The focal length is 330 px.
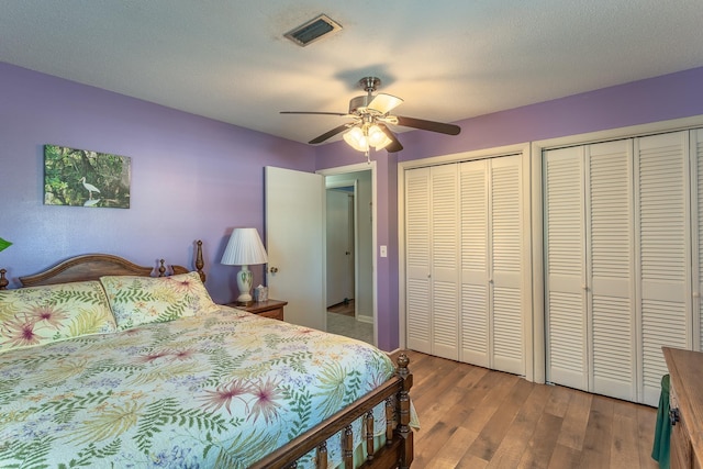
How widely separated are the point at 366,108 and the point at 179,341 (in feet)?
5.58

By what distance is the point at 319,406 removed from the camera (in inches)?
50.6

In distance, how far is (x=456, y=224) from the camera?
3.27 m

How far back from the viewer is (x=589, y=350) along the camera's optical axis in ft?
8.60

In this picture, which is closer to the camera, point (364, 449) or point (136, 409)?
point (136, 409)

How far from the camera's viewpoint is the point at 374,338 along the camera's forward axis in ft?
12.3

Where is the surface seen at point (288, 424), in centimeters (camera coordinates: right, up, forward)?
(-22, -66, 116)

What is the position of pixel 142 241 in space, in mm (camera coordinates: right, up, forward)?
(-1669, -53, 2658)

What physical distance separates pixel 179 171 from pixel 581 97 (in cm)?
333

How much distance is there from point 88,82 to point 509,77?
2.95 meters

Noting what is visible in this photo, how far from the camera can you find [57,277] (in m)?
2.19

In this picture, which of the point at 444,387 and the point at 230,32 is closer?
the point at 230,32

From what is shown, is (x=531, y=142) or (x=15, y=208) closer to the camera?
(x=15, y=208)

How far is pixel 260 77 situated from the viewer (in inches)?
89.8

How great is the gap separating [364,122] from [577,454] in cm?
235

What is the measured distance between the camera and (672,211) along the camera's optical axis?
2.30 meters

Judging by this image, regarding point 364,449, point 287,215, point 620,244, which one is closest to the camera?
point 364,449

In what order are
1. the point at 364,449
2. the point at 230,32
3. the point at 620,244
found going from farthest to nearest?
the point at 620,244 > the point at 230,32 > the point at 364,449

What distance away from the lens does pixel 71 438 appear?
901 mm

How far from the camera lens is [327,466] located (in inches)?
50.4

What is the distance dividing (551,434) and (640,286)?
4.12 ft

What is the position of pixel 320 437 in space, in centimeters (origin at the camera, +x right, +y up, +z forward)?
(-11, -74, 121)

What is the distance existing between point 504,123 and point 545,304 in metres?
1.60
